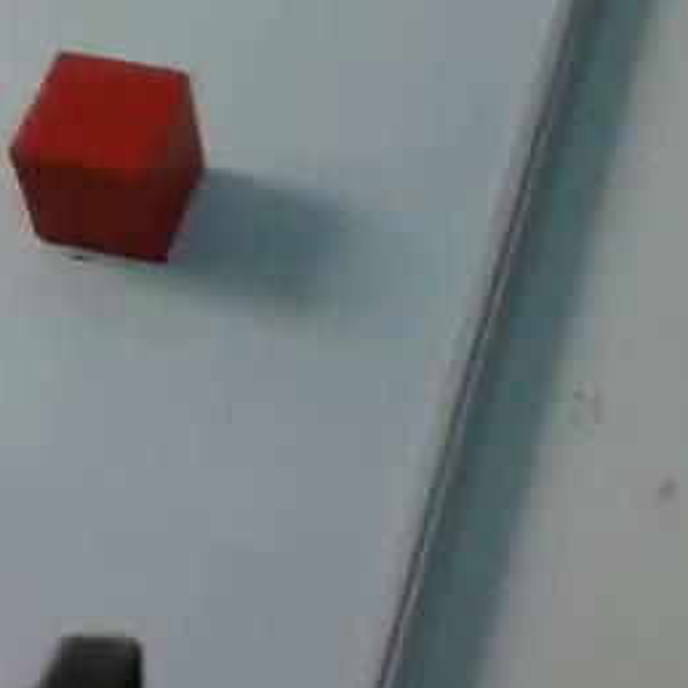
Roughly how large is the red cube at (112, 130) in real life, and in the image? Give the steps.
Actual size ≈ 6.8 cm
Edges: (90, 249), (125, 62)
Size in pixels = √((125 − 90)² + (249 − 62)²) = 190 px
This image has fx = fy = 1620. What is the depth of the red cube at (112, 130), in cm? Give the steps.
Distance from the camera = focal length × actual size ÷ size in pixels = 1620 × 6.8 ÷ 190 = 58.0 cm
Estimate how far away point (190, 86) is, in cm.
57.6
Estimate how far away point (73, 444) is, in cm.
54.4
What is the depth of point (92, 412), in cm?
55.1
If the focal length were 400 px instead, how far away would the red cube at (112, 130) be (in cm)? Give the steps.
Distance from the camera = focal length × actual size ÷ size in pixels = 400 × 6.8 ÷ 190 = 14.3 cm
